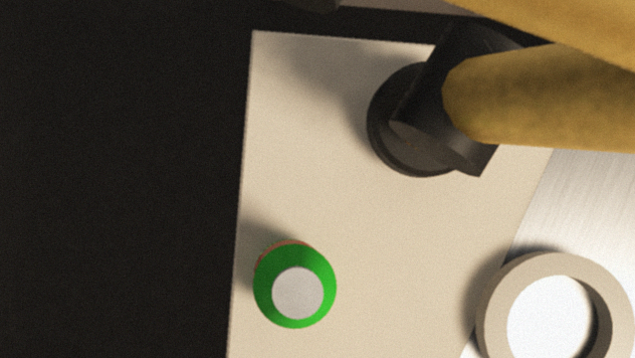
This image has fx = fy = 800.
> What is the depth value of the point at column 630, row 48?
About 8.4 in.
> How far is the bottle seen at column 293, row 284 from where the picture was taken?
About 18.2 in.
> depth of the point at column 101, row 233
About 57.9 in.
